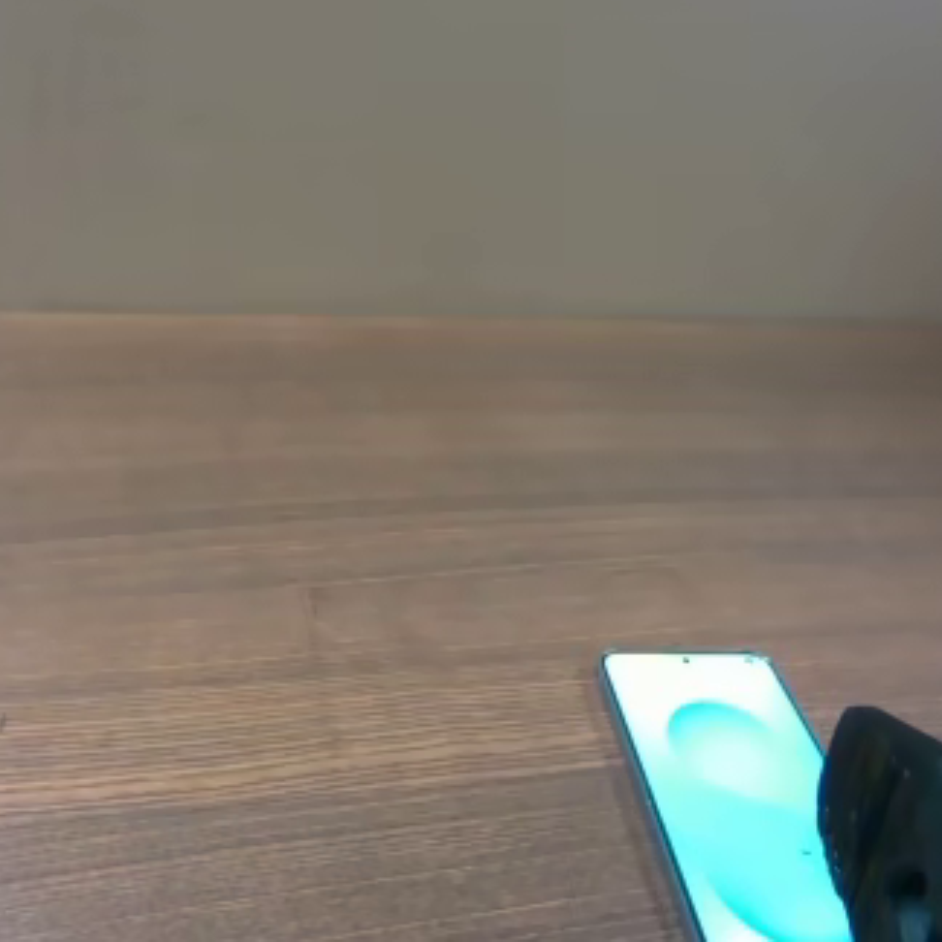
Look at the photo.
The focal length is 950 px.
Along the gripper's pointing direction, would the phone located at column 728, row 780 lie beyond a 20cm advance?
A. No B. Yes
A
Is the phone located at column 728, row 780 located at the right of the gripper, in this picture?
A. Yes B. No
A
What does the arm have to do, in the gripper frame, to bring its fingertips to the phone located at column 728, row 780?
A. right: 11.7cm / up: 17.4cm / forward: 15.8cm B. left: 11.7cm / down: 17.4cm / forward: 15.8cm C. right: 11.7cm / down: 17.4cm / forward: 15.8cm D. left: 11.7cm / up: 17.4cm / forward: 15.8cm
C
